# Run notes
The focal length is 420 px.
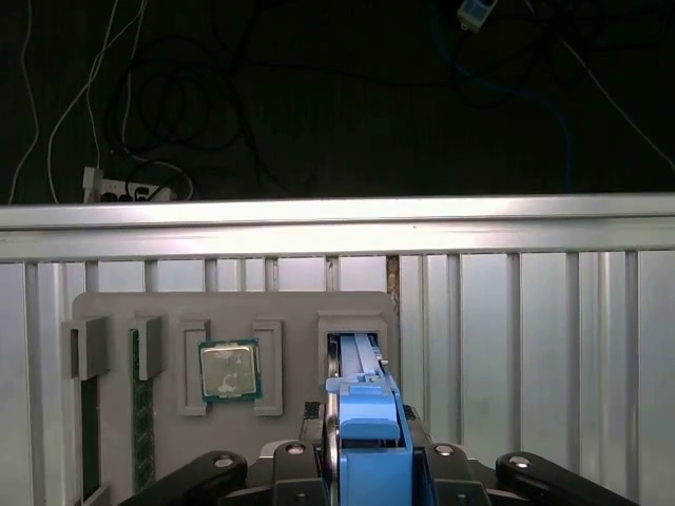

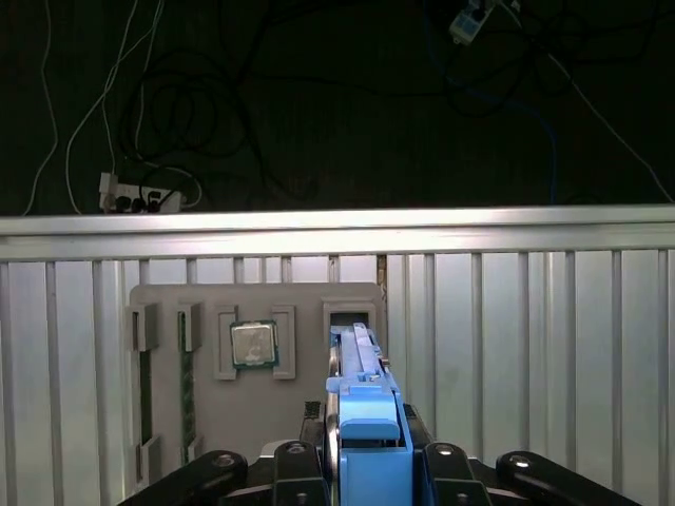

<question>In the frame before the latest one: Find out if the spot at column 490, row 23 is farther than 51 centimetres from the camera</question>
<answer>Yep</answer>
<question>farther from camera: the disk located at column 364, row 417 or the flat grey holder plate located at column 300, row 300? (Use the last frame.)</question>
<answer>The flat grey holder plate</answer>
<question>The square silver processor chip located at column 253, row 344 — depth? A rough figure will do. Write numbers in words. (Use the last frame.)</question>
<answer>Thirty-three centimetres</answer>
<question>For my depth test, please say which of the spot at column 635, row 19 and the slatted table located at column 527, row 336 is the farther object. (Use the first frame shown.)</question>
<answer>The spot at column 635, row 19</answer>
